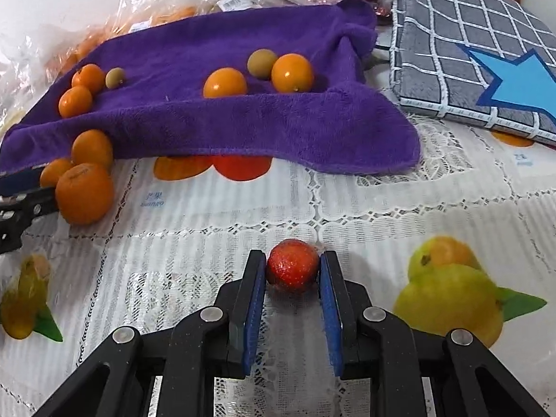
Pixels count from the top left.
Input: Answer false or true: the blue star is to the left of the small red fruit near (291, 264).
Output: false
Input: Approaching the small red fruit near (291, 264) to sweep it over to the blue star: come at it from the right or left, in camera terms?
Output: left
